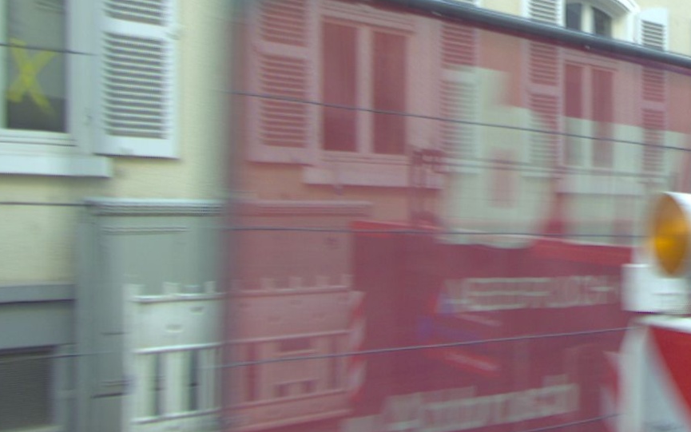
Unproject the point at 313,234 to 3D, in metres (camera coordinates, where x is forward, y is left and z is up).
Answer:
(1.64, 0.06, -0.04)

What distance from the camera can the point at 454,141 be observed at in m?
1.74

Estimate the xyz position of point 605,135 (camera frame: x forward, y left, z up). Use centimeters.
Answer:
(208, -71, 21)

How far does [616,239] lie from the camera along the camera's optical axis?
6.56 ft

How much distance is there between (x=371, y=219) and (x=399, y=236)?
0.31 ft

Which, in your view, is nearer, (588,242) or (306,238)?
(306,238)

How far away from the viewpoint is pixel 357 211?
169 cm

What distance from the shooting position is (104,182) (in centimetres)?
154

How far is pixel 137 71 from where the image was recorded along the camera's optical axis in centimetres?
152

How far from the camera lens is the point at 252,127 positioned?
169 cm

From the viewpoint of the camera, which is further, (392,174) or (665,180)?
(665,180)

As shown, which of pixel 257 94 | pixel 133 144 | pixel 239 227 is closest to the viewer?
pixel 133 144

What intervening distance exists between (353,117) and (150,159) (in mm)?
391

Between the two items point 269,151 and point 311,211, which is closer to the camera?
point 311,211

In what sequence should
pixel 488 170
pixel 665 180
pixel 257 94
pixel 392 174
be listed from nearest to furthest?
pixel 257 94 < pixel 392 174 < pixel 488 170 < pixel 665 180

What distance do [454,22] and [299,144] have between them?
469mm

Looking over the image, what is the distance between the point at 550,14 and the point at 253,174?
78 cm

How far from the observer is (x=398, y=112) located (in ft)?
5.53

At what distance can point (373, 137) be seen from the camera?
1.63 metres

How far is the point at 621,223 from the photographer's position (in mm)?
2008

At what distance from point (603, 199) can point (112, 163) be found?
117 centimetres

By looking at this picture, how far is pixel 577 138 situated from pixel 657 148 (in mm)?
276

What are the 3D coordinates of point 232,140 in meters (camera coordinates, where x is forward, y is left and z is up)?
(1.70, 0.22, 0.15)
